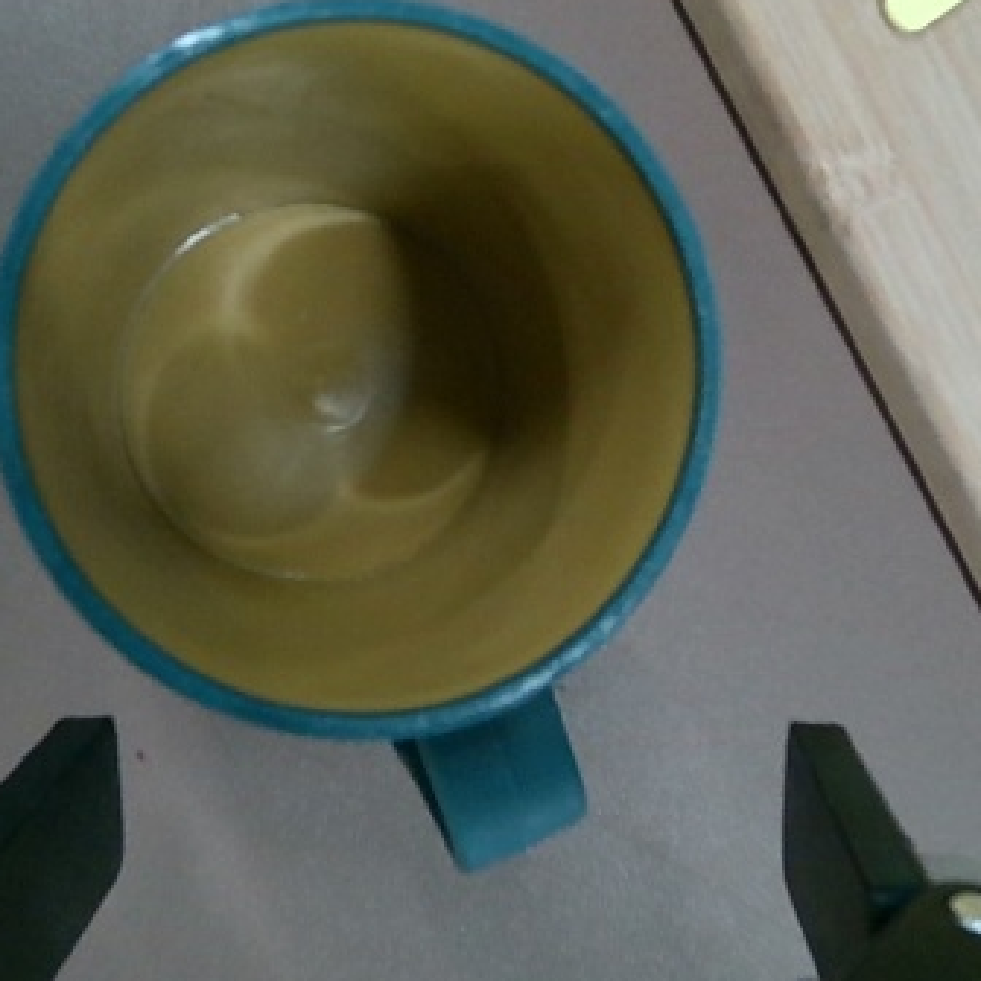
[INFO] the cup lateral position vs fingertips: 2.1 cm to the left
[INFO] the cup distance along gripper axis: 5.4 cm
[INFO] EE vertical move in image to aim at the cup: Up
